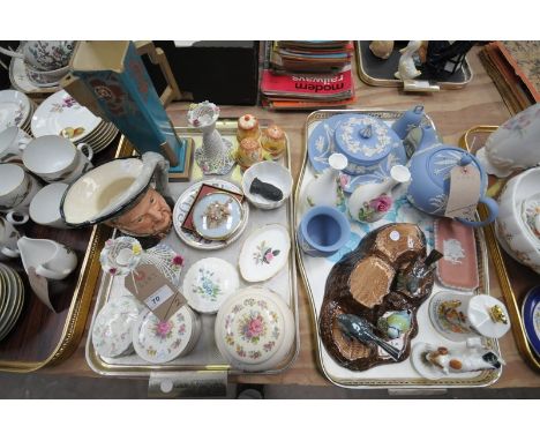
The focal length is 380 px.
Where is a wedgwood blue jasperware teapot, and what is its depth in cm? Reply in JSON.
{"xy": [439, 177], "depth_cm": 64.7}
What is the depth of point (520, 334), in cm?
64.4
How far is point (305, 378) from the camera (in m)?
0.634
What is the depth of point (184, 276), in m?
0.668
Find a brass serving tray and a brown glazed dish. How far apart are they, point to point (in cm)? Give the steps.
Brass serving tray: at (320, 348), depth ~ 63.2 cm
Brown glazed dish: at (374, 292), depth ~ 60.3 cm
Gap across the image ~ 12.9 cm
Depth gap = 63.2 - 60.3 = 2.9 cm
Total distance = sqrt(gap across the image**2 + depth gap**2) = sqrt(12.9**2 + 2.9**2) = 13.2 cm
